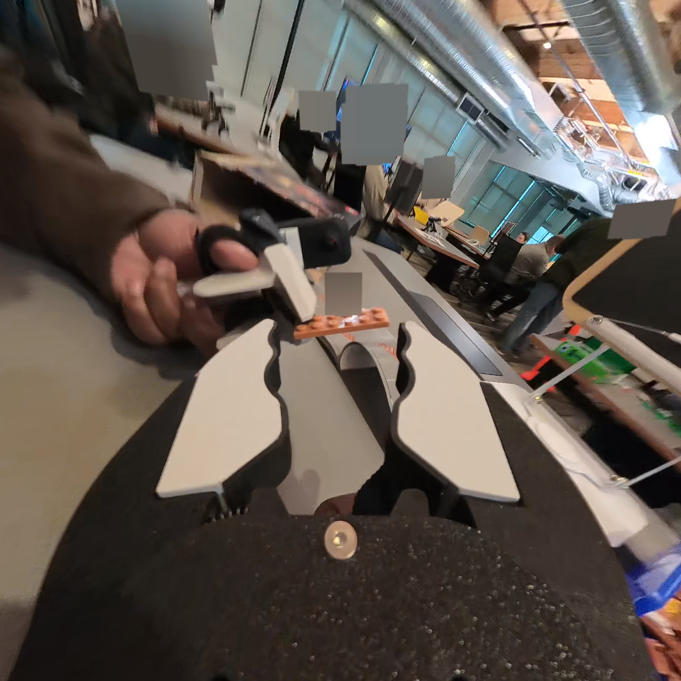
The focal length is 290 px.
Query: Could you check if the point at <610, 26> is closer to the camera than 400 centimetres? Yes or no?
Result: Yes
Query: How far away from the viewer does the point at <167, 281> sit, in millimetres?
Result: About 187 millimetres
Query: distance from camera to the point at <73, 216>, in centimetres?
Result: About 21 centimetres
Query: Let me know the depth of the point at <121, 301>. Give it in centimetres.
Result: About 20 centimetres
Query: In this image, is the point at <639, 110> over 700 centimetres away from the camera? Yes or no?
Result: No
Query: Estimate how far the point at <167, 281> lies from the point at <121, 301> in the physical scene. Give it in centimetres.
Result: About 4 centimetres
